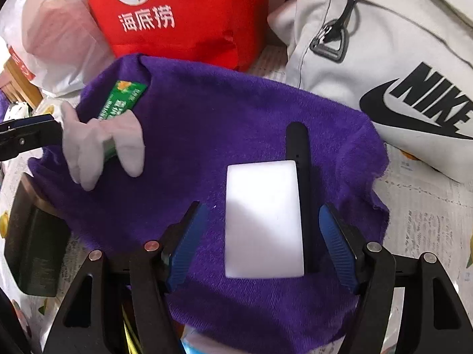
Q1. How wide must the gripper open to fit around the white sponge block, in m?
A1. Close to 0.048 m.

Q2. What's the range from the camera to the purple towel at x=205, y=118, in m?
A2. About 0.205 m from the camera.

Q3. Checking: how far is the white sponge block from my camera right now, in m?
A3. I'd estimate 0.125 m.

